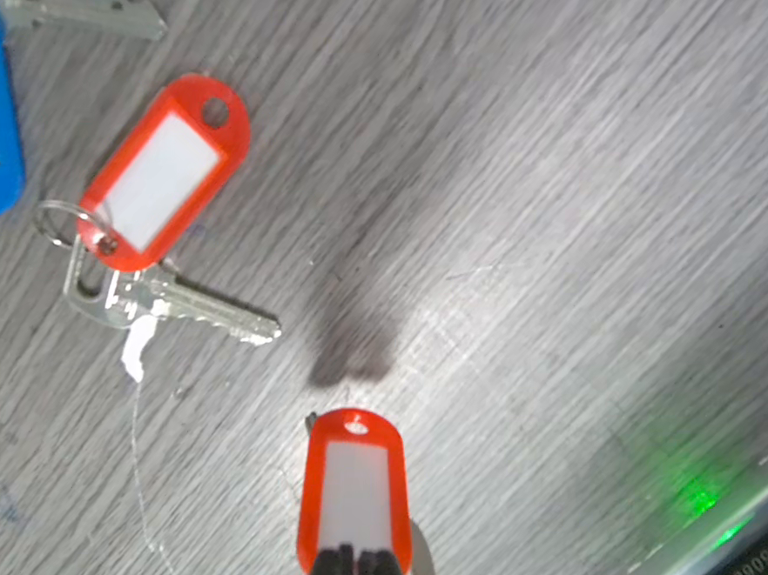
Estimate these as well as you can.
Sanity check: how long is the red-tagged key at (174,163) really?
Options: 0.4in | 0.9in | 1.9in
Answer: 1.9in
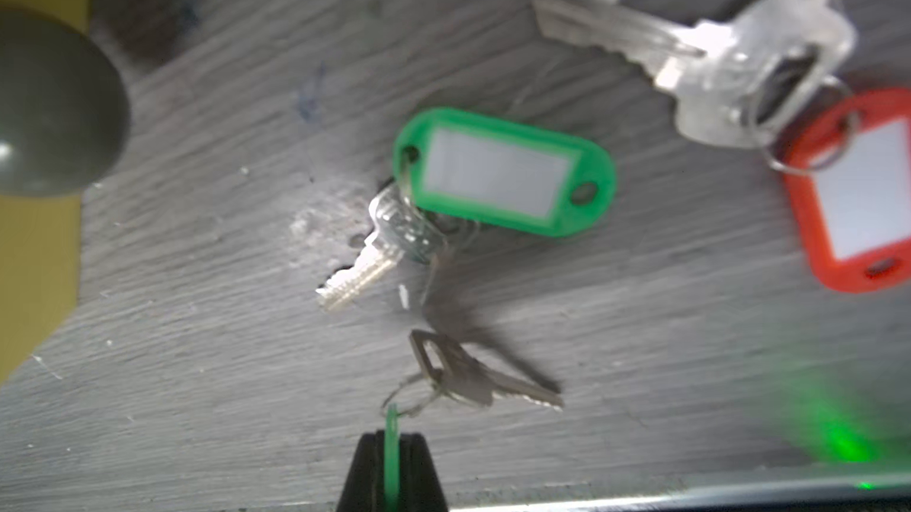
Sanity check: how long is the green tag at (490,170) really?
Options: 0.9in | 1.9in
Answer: 1.9in
